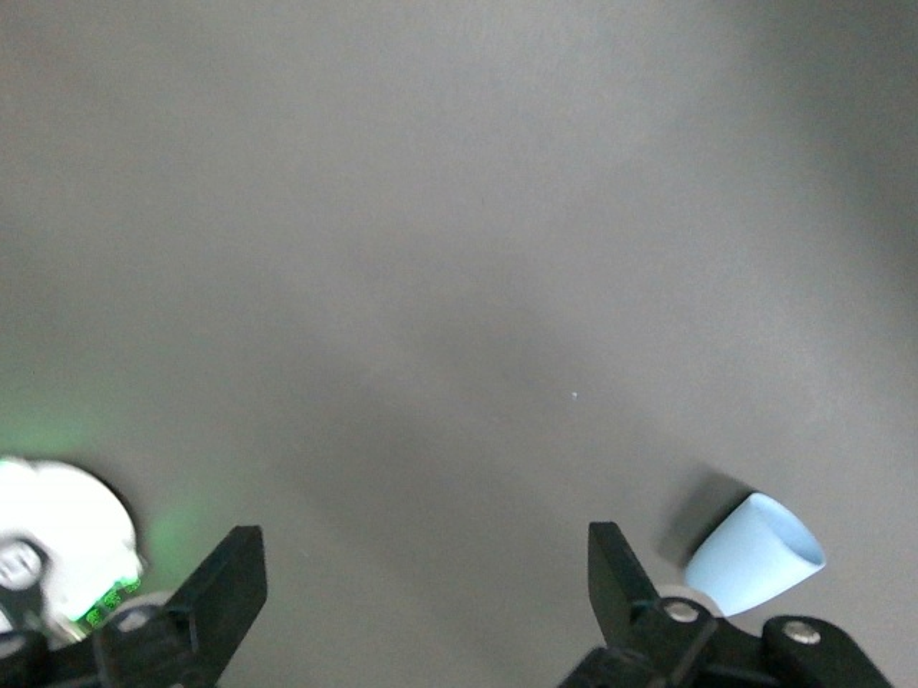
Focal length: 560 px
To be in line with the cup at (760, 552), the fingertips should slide 27 cm to the right.
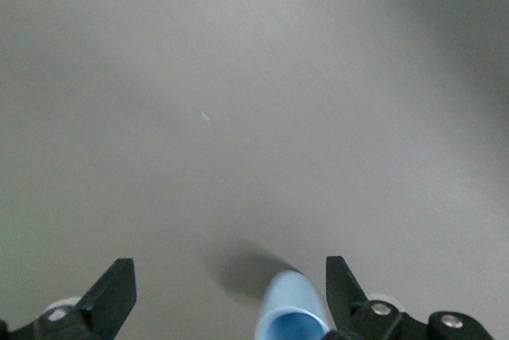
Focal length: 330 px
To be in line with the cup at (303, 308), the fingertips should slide 6 cm to the right.
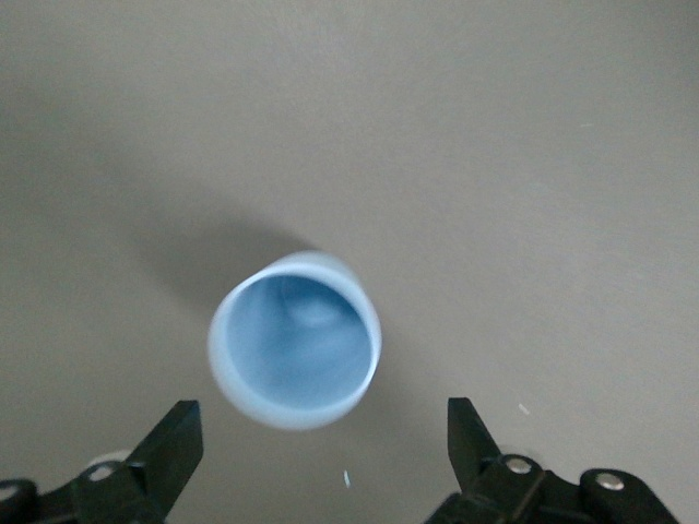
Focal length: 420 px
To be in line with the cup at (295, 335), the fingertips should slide 3 cm to the left.
